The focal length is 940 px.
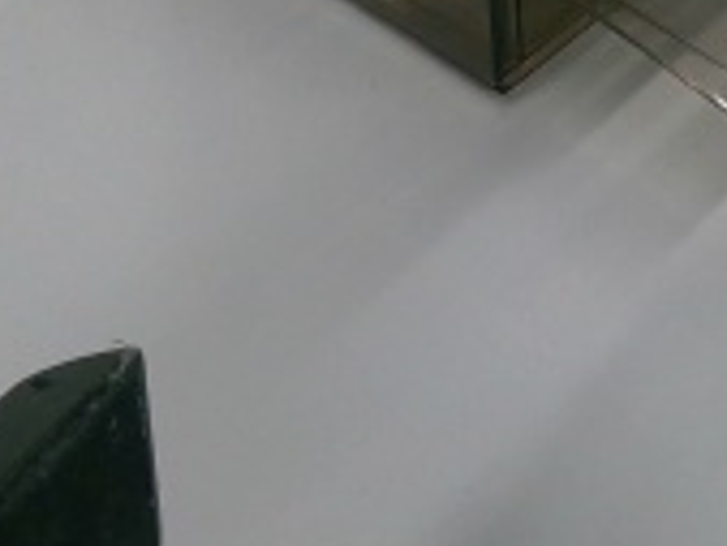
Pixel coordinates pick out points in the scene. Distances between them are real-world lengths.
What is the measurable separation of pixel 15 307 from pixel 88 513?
0.129m

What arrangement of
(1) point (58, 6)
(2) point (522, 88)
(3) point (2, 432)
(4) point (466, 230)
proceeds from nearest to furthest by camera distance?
1. (3) point (2, 432)
2. (4) point (466, 230)
3. (2) point (522, 88)
4. (1) point (58, 6)

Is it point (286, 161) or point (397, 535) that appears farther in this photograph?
point (286, 161)

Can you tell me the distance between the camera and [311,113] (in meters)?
0.221

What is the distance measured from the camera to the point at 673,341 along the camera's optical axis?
17.2cm

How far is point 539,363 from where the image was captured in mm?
174

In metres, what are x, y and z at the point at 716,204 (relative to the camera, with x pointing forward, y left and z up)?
(0.189, -0.073, 0.014)

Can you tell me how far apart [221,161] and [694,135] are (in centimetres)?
10.5

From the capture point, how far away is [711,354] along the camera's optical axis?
0.556 ft

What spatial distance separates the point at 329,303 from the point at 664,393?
2.68 inches

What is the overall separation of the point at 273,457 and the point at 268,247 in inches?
1.91

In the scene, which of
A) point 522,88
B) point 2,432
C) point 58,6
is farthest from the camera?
point 58,6

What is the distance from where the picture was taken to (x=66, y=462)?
0.259 feet

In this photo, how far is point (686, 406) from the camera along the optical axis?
0.539 ft

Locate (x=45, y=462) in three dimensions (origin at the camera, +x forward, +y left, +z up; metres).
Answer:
(0.077, 0.025, -0.015)

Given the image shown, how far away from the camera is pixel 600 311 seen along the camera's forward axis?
17.8 centimetres

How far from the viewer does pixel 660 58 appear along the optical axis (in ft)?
0.547

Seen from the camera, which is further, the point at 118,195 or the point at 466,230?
the point at 118,195

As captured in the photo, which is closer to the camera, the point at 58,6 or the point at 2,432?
the point at 2,432

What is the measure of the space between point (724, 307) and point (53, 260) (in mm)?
140

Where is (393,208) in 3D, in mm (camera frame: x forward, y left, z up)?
(201, -7, 13)

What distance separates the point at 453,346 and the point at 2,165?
11.8 cm

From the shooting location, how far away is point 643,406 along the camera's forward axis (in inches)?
6.53
